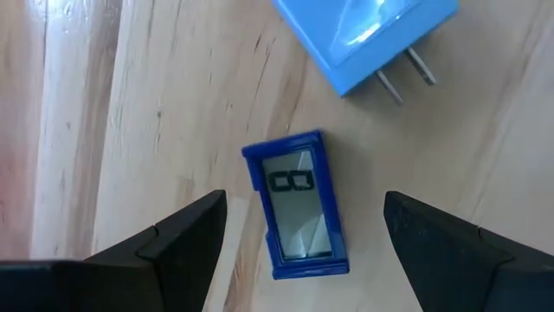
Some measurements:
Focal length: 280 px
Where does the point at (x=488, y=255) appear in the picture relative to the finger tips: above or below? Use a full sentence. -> The point at (x=488, y=255) appears below the finger tips in the picture.
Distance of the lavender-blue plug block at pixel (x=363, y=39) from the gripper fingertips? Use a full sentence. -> The separation between the fingertips and the lavender-blue plug block at pixel (x=363, y=39) measures 2.5 inches.
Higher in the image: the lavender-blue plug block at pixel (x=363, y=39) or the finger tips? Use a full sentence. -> The lavender-blue plug block at pixel (x=363, y=39) is higher in the image.
